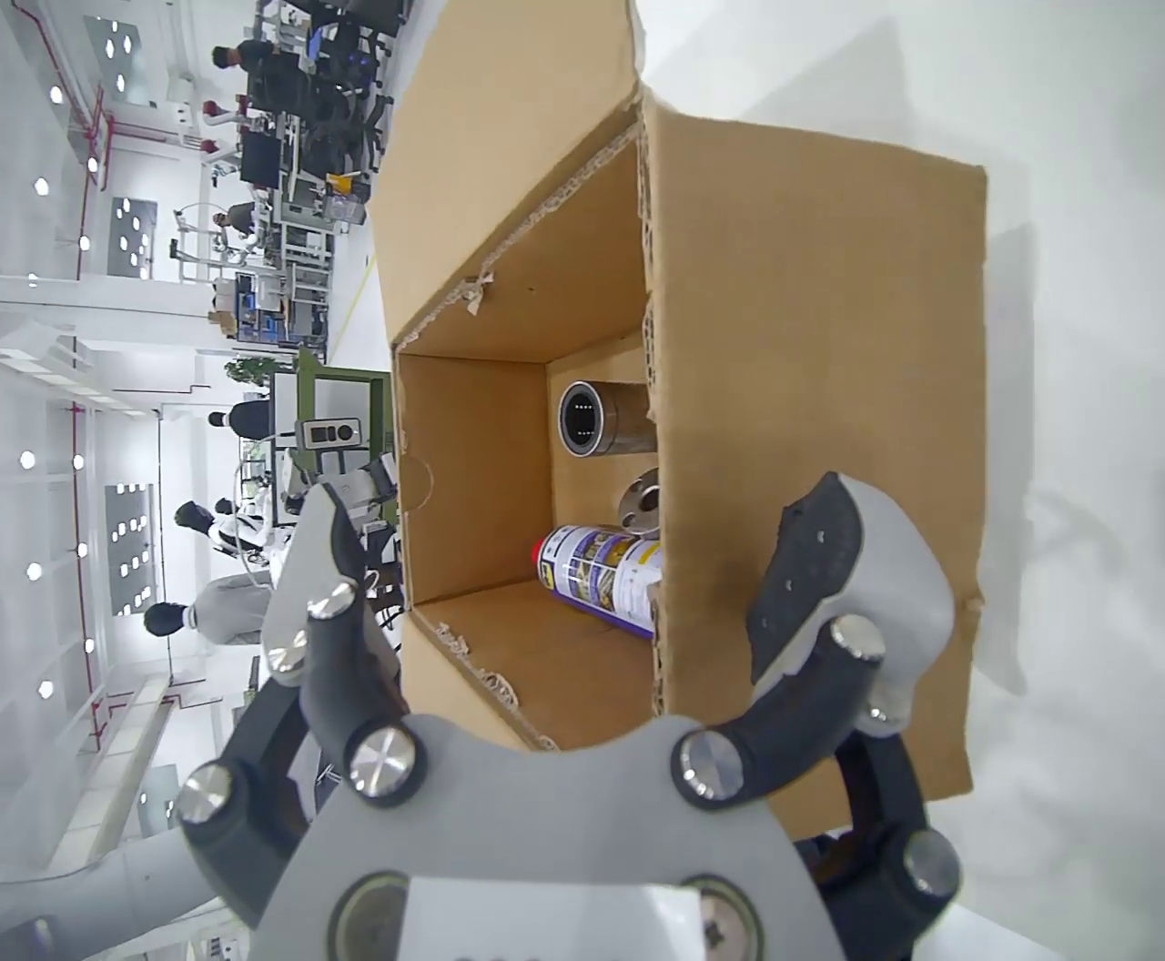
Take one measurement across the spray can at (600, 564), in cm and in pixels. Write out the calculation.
True span ≈ 5.9 cm
Endpoints: (588, 612), (610, 530)
Span in pixels = √((610 - 588)² + (612 - 530)²) = 85 px
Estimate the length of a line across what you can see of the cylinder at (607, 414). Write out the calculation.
True span ≈ 4.6 cm
Endpoints: (607, 382), (607, 454)
Span in pixels = 454 - 382 = 72 px
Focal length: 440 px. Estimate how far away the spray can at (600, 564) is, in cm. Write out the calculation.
Depth = focal length × true span / span in pixels = 440 × 5.9 / 85 = 30.5 cm
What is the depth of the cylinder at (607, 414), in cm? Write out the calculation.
Depth = focal length × true span / span in pixels = 440 × 4.6 / 72 = 28.1 cm
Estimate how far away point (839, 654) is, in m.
0.066
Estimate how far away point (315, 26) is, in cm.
328.3
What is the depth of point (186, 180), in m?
4.872
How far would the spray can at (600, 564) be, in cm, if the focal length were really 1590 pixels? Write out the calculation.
Depth = focal length × true span / span in pixels = 1590 × 5.9 / 85 = 110.4 cm
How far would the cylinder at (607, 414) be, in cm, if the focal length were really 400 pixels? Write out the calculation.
Depth = focal length × true span / span in pixels = 400 × 4.6 / 72 = 25.6 cm
